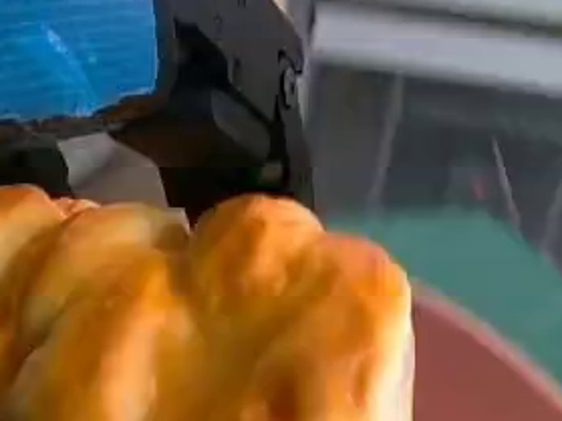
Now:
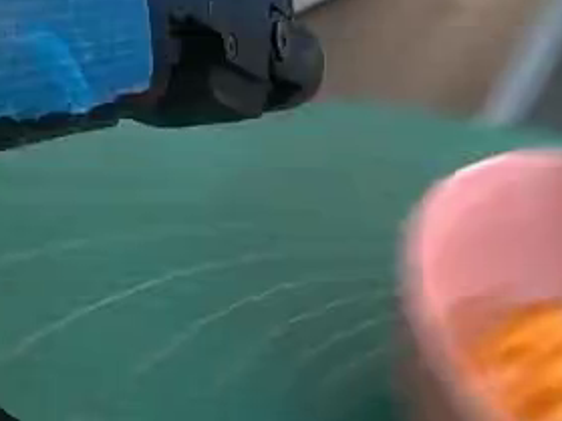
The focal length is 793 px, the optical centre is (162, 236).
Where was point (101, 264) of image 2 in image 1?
out of view
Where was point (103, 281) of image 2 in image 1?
out of view
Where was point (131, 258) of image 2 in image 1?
out of view
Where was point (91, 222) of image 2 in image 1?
out of view
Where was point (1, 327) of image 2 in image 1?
out of view
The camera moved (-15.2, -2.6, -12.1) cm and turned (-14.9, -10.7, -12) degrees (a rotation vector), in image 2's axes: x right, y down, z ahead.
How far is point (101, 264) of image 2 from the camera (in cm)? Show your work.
Same point in image 1: out of view, so can't triangulate
Estimated depth ~ 38.7 cm
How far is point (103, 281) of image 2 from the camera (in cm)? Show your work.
Same point in image 1: out of view, so can't triangulate
Estimated depth ~ 38.0 cm
